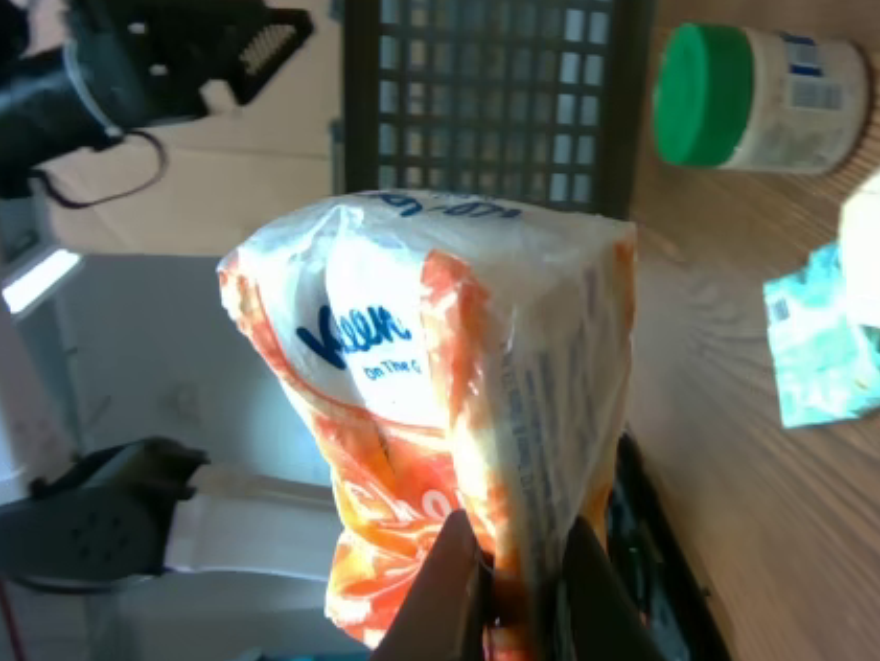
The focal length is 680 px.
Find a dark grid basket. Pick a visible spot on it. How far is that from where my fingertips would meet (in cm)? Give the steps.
Where the fingertips would meet: pixel (538, 549), depth ≈ 9.5 cm
Dark grid basket: pixel (496, 13), depth ≈ 57.2 cm
Ahead = object depth - fingertip depth = 57.2 - 9.5 = 47.7 cm
Right of the fingertips ≈ -3.7 cm
Down from the fingertips ≈ -27.7 cm
Total distance = √(ahead² + right² + down²) = √(47.7² + (-3.7)² + (-27.7)²) = 55.3 cm
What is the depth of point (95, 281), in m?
2.984
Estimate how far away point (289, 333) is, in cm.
8.9
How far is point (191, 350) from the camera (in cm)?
319.8
